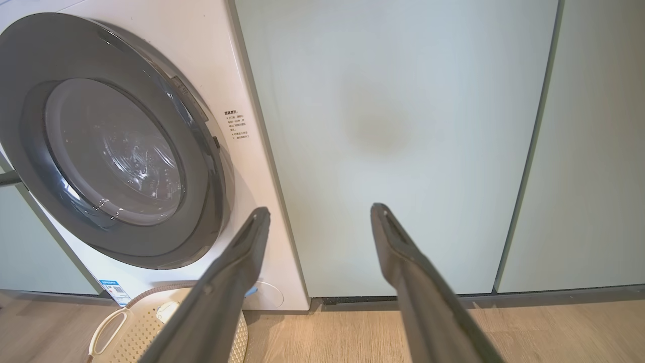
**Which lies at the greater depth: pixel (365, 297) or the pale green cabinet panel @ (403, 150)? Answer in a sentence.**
Pixel (365, 297) is further.

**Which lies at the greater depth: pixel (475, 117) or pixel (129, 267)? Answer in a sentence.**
Pixel (129, 267) is further.

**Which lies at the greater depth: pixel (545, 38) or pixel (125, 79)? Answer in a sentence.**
Pixel (125, 79) is further.

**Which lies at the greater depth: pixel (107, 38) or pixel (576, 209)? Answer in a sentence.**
Pixel (576, 209) is further.

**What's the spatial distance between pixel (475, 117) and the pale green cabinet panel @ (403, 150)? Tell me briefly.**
Roughly 0.113 m in a straight line.

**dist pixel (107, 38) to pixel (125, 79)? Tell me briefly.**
Estimated: 0.060 m.

